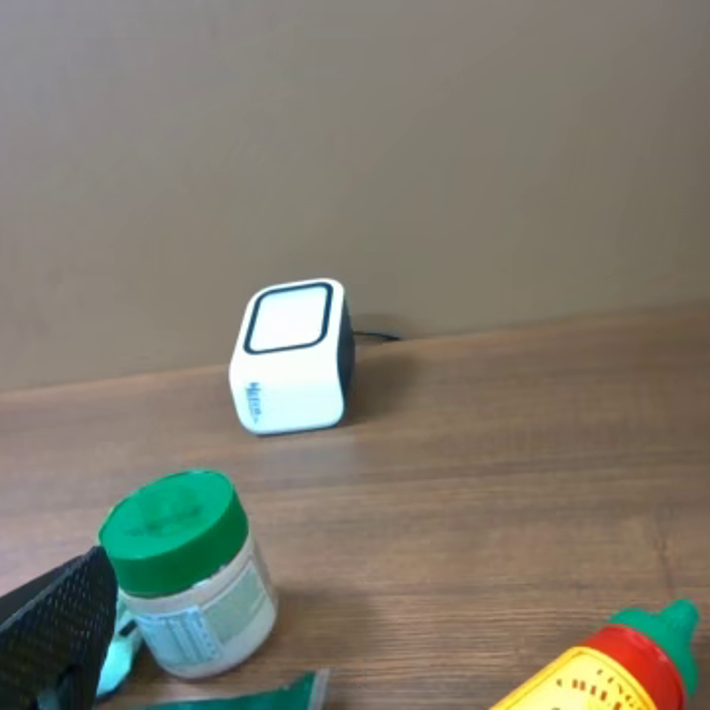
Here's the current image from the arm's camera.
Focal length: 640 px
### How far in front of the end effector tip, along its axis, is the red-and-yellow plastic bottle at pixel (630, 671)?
about 8.8 centimeters

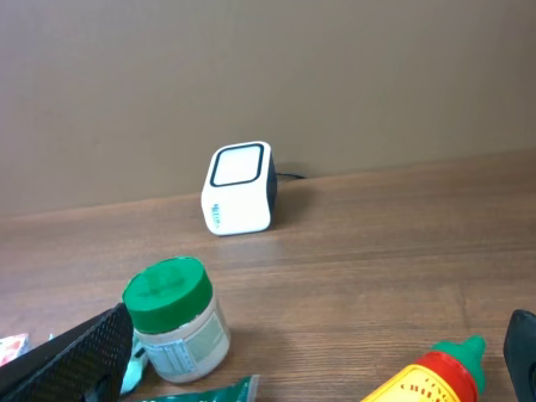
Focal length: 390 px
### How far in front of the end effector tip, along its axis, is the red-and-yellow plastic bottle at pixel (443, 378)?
about 8.7 centimeters

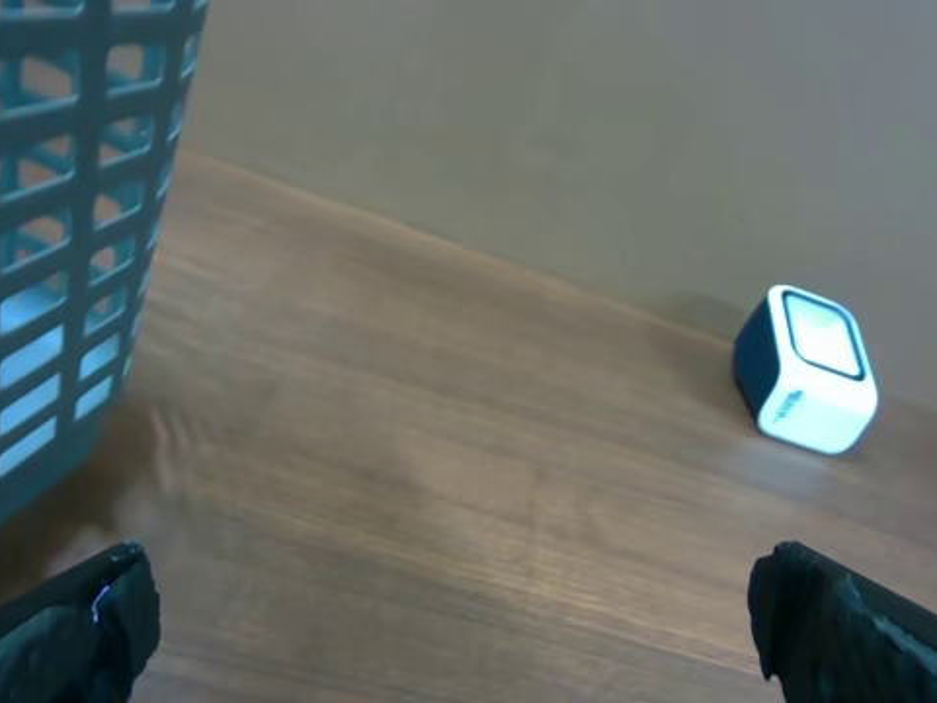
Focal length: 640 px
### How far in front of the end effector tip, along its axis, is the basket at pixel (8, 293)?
about 9.2 centimeters

